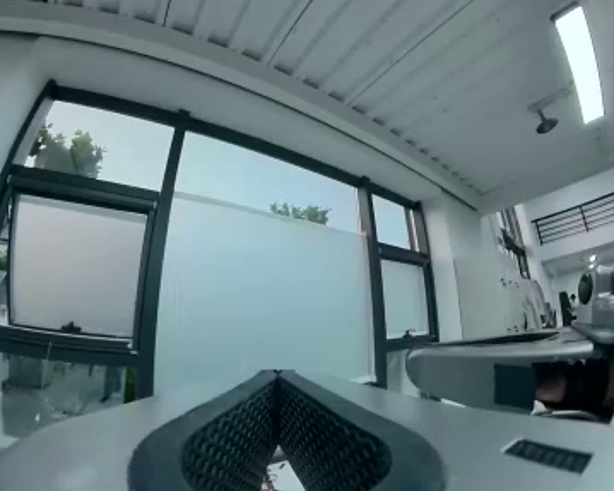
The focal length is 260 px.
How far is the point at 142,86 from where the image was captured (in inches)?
49.40

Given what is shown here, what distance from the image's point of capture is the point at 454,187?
112.92 inches

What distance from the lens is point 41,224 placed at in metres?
0.990

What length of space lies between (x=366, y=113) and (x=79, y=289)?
2412 millimetres

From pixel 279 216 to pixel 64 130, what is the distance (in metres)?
1.538

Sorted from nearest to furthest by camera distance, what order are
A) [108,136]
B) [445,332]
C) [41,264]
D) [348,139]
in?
[41,264] → [108,136] → [348,139] → [445,332]

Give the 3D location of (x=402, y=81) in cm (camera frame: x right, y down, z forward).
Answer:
(72.6, -119.0, 168.3)

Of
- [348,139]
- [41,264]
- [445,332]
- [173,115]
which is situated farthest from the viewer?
[445,332]

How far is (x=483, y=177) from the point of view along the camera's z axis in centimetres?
296.6

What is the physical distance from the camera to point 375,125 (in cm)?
209.0

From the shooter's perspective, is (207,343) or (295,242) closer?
(207,343)

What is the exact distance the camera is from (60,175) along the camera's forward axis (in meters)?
0.957

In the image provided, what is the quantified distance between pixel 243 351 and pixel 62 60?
6.805 ft

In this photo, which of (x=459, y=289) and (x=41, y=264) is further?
(x=459, y=289)

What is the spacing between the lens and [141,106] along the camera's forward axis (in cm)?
136.5

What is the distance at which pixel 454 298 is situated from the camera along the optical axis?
8.148 feet

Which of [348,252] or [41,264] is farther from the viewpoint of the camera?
[348,252]

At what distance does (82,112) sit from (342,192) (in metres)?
2.114

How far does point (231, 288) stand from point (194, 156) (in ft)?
2.965

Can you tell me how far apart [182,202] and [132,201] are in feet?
1.001

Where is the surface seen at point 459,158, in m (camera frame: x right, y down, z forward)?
(1.685, -0.944, 2.612)

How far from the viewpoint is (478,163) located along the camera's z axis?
2.677 meters

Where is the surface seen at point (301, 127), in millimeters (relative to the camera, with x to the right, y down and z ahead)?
(-24, -876, 1822)
